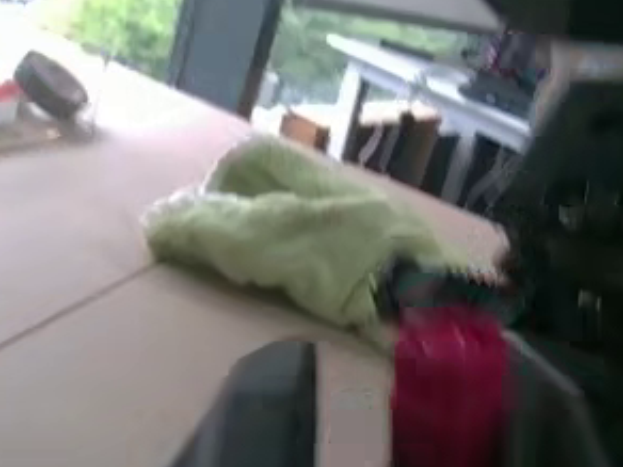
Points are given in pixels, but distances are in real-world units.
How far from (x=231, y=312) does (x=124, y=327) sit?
0.196ft

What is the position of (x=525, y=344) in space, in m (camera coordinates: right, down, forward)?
(0.024, 0.012, 0.092)

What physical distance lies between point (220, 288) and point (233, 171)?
0.076 meters

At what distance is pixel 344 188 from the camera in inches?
18.75

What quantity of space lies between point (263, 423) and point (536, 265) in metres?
0.072

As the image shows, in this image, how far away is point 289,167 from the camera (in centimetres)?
47.4

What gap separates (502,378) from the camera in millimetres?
84

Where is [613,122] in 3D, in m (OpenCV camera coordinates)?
(0.048, -0.018, 0.136)

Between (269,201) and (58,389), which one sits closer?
(58,389)

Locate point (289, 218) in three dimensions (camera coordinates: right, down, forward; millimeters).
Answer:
(-11, -7, 432)

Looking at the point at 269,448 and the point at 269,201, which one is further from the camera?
the point at 269,201

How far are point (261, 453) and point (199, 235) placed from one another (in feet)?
1.157

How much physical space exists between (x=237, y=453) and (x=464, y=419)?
24 millimetres

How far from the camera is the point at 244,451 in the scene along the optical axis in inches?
2.80

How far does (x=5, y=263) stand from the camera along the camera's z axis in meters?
0.388

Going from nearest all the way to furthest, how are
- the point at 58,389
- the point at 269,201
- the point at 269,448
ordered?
1. the point at 269,448
2. the point at 58,389
3. the point at 269,201

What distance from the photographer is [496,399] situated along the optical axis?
0.272ft

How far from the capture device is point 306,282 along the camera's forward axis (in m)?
0.424

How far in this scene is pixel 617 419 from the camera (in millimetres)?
73

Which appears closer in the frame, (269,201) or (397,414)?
(397,414)

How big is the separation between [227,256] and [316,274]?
4.5 cm

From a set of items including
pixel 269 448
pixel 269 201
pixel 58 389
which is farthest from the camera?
pixel 269 201

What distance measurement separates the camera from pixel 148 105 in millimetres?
696
